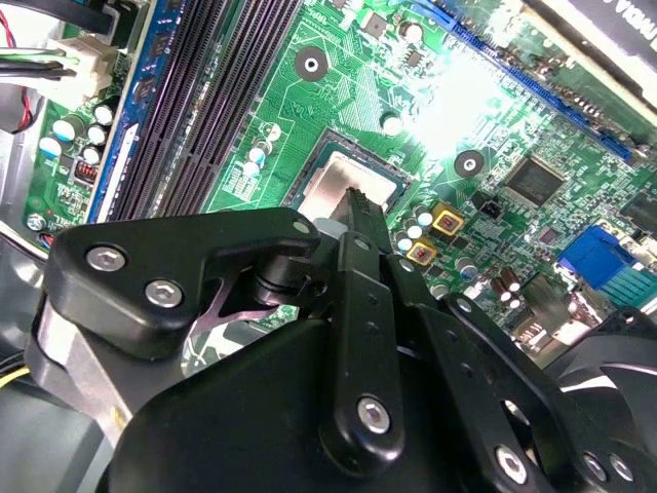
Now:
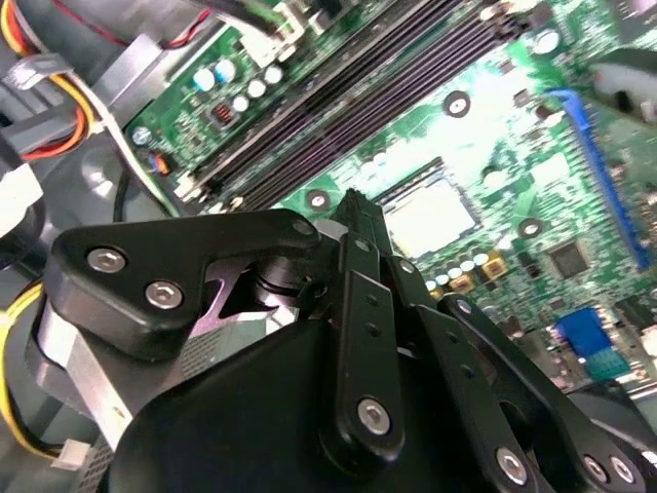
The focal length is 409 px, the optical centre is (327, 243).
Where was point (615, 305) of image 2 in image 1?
[621, 213]
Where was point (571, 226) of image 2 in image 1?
[515, 143]
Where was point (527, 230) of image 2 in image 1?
[466, 167]
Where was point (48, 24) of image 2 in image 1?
out of view
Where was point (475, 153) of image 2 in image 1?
[361, 105]
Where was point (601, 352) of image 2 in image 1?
[620, 276]
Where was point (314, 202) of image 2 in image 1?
hidden
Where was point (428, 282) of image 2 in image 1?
hidden
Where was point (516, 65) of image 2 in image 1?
out of view
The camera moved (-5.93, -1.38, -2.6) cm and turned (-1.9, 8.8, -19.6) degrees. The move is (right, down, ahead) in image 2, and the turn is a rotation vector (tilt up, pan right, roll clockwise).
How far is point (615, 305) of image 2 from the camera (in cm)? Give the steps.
Same point in image 1: (621, 213)
Lens distortion: small
Without the rotation = (621, 213) rotated by (1.9, -8.8, 19.6) degrees = (531, 284)
Parallax in x = 531 - 615 = -84 px
Pixels from centre = 531 - 327 = 204 px
Depth = (focal length * move right - pixels from centre * move ahead) / parallax = (409 * (-5.93) - 204 * (-2.6)) / (-84) = (-2425.37 - (-530.4)) / (-84) = -1894.97 / (-84) = 22.6 cm
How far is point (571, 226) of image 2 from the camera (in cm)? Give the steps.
Same point in image 1: (515, 143)
Lens distortion: small
Without the rotation = (515, 143) rotated by (1.9, -8.8, 19.6) degrees = (468, 190)
Parallax in x = 468 - 571 = -103 px
Pixels from centre = 468 - 327 = 141 px
Depth = (focal length * move right - pixels from centre * move ahead) / parallax = (409 * (-5.93) - 141 * (-2.6)) / (-103) = (-2425.37 - (-366.6)) / (-103) = -2058.77 / (-103) = 20.0 cm
